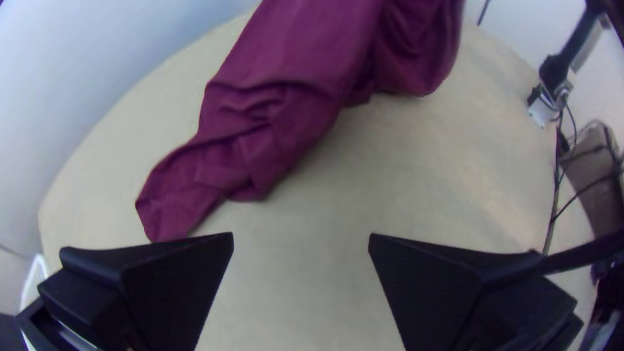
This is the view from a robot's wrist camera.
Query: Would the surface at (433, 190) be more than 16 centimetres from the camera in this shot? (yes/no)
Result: yes
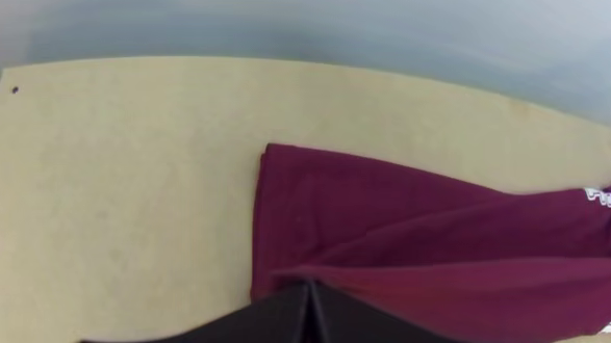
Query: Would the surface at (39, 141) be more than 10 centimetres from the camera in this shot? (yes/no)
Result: yes
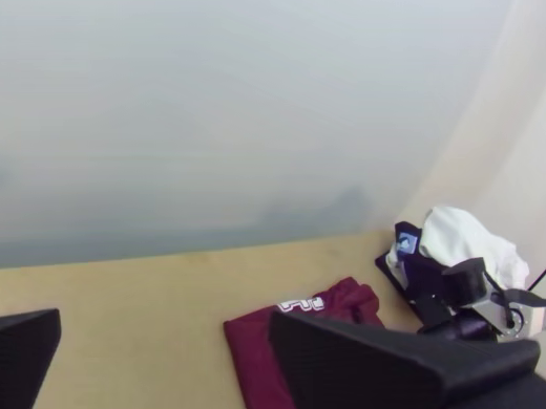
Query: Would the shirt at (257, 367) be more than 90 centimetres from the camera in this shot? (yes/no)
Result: no
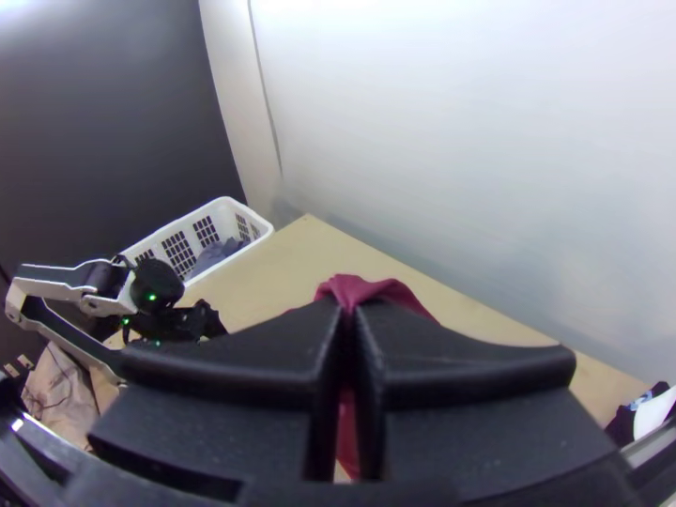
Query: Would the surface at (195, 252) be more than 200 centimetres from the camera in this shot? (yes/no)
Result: no
